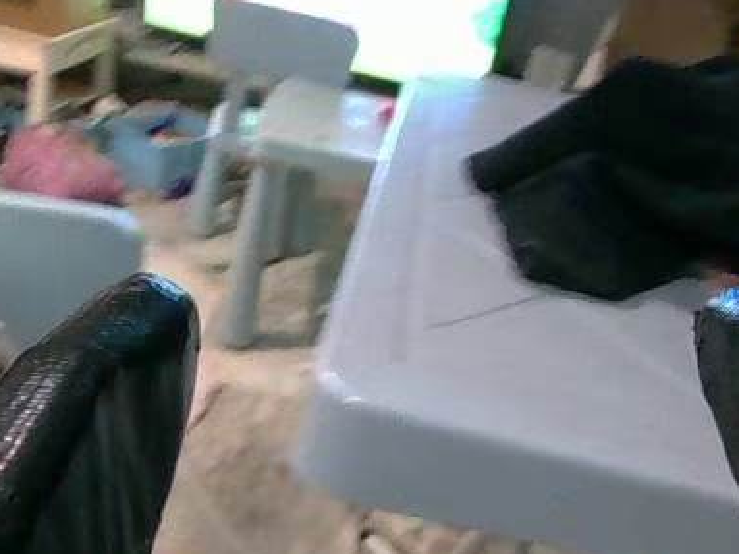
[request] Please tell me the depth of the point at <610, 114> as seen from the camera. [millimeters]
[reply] 404mm
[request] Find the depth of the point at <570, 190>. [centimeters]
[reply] 39.7cm
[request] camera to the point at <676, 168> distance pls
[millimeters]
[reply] 386mm
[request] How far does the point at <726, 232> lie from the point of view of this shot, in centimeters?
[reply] 37.4cm
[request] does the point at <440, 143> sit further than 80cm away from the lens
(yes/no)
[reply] no
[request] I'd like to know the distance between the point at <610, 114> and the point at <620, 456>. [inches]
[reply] 8.5in
